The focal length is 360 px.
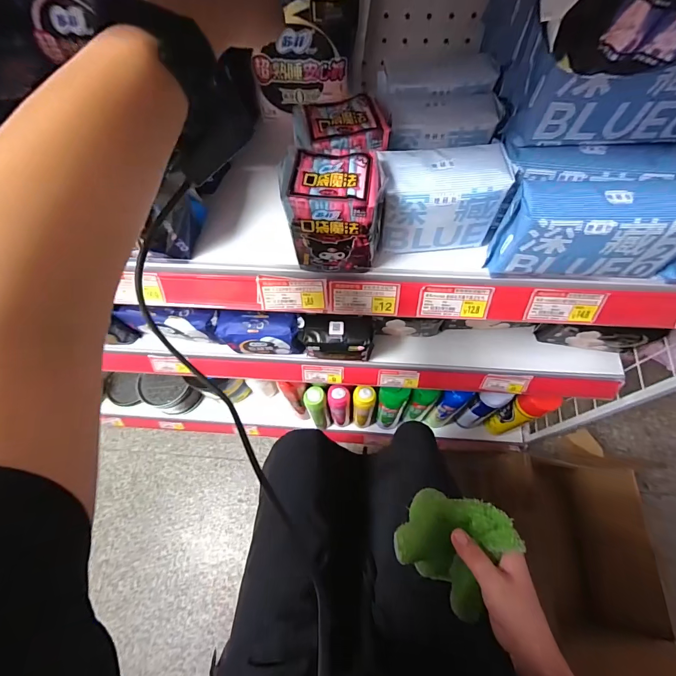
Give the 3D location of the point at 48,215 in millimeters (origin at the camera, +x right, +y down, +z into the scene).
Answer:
(-116, -49, 145)

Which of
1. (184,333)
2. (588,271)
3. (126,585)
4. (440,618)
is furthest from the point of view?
(126,585)

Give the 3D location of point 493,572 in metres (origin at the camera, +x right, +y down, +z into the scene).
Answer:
(0.147, 0.222, 0.340)

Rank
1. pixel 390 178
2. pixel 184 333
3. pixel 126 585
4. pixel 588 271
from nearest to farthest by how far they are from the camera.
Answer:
1. pixel 390 178
2. pixel 588 271
3. pixel 184 333
4. pixel 126 585

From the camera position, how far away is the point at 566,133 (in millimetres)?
304

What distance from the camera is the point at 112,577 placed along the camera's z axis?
3.042 feet

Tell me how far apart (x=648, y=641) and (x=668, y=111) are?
992mm

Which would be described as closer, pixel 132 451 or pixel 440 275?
pixel 440 275

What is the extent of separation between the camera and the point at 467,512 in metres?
0.394

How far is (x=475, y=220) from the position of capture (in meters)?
0.338

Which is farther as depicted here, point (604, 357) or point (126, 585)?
point (126, 585)

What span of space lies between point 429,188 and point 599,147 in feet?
0.508

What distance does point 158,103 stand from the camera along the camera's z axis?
19.3cm

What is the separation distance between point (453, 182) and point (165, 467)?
3.517 feet

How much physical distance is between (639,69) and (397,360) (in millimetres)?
467

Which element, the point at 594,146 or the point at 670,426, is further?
the point at 670,426

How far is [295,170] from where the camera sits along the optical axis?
295mm

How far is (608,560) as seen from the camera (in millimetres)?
831

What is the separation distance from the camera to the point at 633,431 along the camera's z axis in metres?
1.014

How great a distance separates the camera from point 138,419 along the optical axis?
101.8 centimetres

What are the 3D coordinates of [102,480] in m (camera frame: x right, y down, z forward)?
(-0.665, 0.404, 1.019)

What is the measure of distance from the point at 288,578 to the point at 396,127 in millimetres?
543

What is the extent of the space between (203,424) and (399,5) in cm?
97.5
